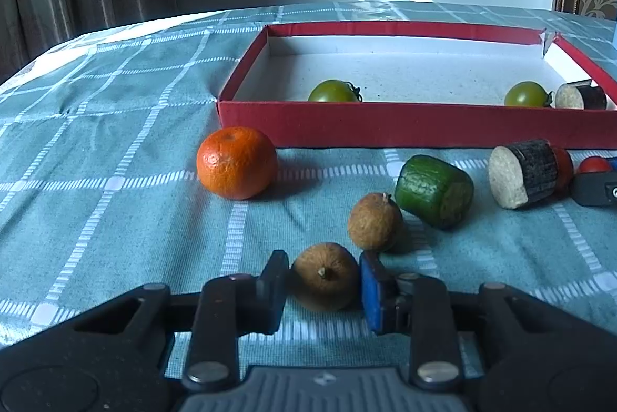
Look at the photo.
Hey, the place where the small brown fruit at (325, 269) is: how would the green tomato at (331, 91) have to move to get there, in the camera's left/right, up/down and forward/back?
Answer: Left: 0.4 centimeters; down: 8.5 centimeters; back: 11.3 centimeters.
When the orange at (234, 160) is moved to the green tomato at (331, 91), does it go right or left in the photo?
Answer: Right.
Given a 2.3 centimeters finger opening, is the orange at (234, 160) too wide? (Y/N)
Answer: Y.
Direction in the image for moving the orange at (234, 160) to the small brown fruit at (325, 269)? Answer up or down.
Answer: Down.
